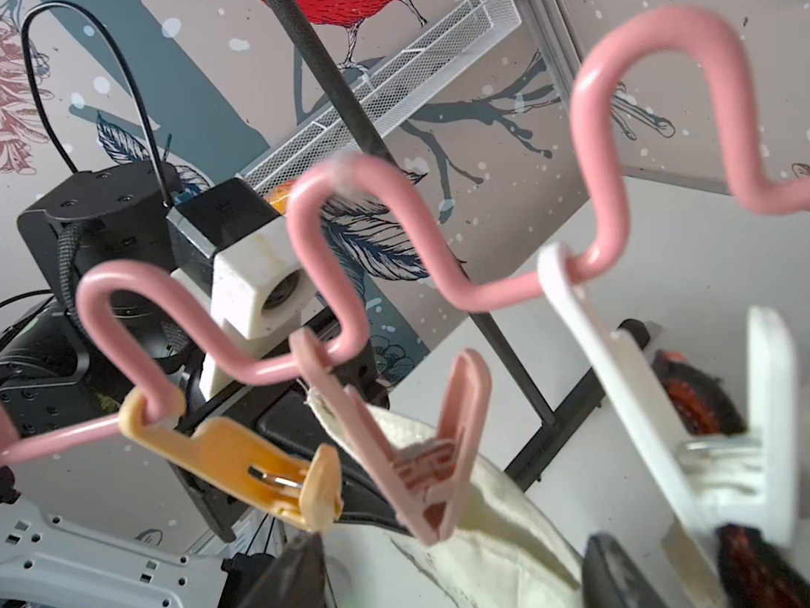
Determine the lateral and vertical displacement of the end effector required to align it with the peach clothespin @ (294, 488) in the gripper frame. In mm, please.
Left 62 millimeters; down 74 millimeters

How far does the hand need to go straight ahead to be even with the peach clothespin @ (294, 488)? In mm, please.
78 millimeters

